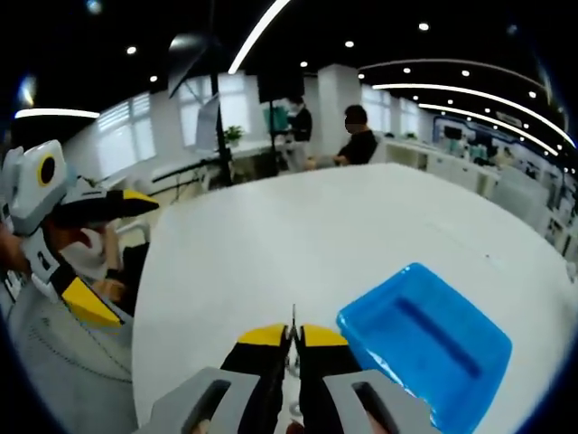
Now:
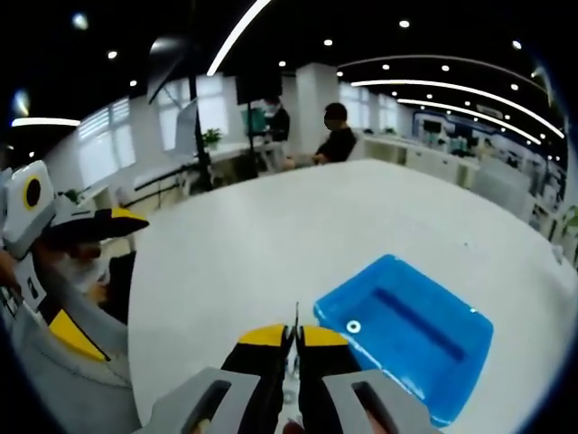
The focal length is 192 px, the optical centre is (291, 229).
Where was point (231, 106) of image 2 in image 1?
[253, 104]
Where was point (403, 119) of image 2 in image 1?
[424, 125]
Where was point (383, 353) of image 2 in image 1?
[402, 368]
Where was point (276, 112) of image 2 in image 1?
[299, 112]
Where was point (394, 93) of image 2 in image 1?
[415, 97]
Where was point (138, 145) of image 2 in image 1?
[158, 139]
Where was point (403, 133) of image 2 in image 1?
[424, 138]
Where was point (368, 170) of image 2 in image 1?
[391, 174]
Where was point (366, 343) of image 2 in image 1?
[386, 356]
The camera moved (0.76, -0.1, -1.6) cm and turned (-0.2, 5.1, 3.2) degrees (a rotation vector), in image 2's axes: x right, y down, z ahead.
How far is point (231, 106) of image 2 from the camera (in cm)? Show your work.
Match in image 1: (253, 104)
Lens distortion: too large to triangulate
Depth ~ 303.4 cm
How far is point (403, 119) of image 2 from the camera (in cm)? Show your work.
Match in image 1: (424, 125)
Lens distortion: too large to triangulate
Depth ~ 429.9 cm
